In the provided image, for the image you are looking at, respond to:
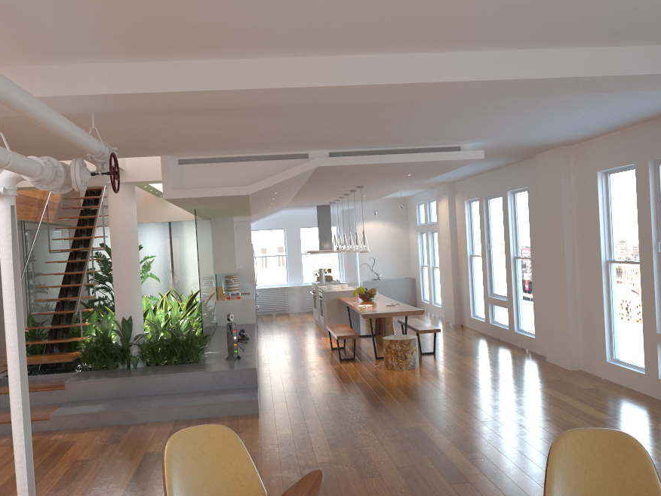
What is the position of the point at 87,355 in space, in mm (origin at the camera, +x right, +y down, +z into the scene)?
(-2886, 1280, 7867)

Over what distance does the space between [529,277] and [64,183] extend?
7.16 metres

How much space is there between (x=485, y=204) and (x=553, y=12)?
8043mm

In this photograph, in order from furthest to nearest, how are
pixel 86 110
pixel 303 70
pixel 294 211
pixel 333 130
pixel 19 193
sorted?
pixel 294 211 > pixel 19 193 > pixel 333 130 > pixel 86 110 > pixel 303 70

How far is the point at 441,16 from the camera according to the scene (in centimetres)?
332

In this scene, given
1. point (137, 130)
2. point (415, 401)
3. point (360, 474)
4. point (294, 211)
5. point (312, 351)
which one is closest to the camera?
point (360, 474)

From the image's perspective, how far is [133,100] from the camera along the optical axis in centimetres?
392

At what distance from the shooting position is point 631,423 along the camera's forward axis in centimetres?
583

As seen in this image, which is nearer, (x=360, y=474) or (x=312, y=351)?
(x=360, y=474)

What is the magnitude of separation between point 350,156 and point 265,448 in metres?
3.10

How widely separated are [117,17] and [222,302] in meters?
8.94

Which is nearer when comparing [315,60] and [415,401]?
[315,60]

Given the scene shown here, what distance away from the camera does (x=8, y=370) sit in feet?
12.9

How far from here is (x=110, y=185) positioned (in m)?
7.93

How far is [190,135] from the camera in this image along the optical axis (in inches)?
225

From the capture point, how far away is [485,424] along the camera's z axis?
6041 mm

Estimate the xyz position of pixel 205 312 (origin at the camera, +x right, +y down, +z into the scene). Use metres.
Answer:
(-1.76, 0.91, 9.38)

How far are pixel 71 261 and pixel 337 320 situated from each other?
15.8 ft

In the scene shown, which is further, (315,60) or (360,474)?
(360,474)

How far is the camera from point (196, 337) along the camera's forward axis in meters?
8.55

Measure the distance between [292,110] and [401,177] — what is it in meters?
4.21

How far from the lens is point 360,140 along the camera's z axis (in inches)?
261

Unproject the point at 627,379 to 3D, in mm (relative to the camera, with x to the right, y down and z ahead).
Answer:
(3146, 1392, 7131)
